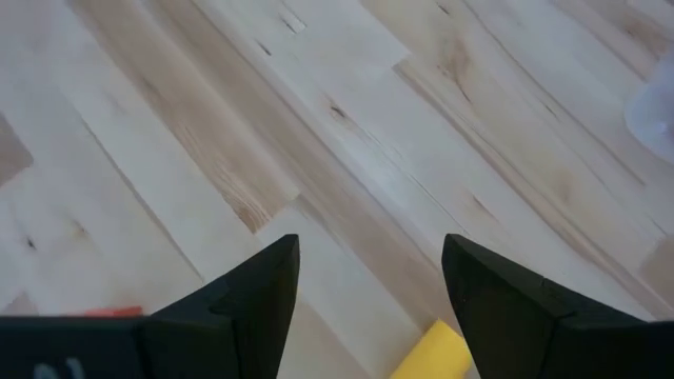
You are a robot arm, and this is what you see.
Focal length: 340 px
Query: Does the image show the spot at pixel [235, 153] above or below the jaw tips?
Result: In the image, the spot at pixel [235, 153] is above the jaw tips.
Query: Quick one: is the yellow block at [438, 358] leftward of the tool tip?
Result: no
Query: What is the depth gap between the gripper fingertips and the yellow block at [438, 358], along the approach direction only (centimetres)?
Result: Roughly 5.2 cm.
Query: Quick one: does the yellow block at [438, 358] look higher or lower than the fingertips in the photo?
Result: The yellow block at [438, 358] is lower in the photo.
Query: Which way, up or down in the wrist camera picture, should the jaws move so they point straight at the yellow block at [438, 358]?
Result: Go down.
